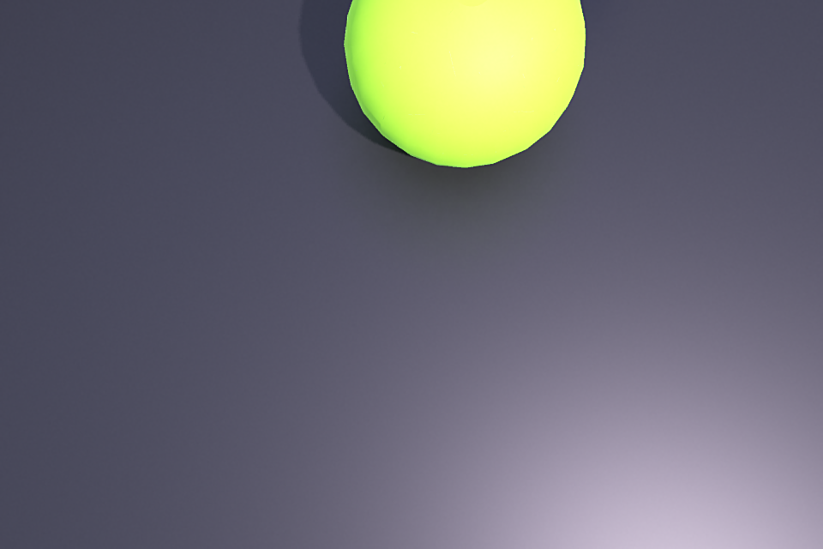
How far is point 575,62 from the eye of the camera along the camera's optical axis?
0.241 m

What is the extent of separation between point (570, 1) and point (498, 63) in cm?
3.5

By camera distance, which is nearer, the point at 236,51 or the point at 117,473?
the point at 117,473

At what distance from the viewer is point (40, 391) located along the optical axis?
27.9cm

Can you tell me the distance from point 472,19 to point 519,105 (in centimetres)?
3.0

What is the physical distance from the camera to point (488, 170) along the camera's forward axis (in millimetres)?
292

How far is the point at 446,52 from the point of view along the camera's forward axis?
0.223 meters

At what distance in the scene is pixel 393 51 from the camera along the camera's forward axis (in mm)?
229

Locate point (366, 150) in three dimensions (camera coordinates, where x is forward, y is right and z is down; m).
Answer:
(0.293, -0.018, -0.048)

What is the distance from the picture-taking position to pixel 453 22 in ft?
0.729

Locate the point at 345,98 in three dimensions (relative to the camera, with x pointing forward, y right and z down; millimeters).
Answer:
(297, -26, -70)

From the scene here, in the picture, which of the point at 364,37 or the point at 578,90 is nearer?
the point at 364,37

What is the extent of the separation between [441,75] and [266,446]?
14.6cm

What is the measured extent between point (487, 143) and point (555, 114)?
0.026m

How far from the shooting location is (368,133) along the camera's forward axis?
295 mm

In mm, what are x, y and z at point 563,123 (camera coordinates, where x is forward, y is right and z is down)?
(295, 60, -59)

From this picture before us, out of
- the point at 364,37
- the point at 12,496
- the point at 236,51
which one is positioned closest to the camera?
the point at 364,37

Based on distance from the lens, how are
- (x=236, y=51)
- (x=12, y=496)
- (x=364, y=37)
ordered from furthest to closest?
(x=236, y=51), (x=12, y=496), (x=364, y=37)

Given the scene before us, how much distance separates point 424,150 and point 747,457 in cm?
16.1

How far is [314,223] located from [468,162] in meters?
0.069

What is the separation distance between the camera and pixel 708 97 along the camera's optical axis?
296 mm

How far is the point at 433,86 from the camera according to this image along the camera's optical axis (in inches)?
8.97

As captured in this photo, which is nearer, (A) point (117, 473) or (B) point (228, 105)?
(A) point (117, 473)
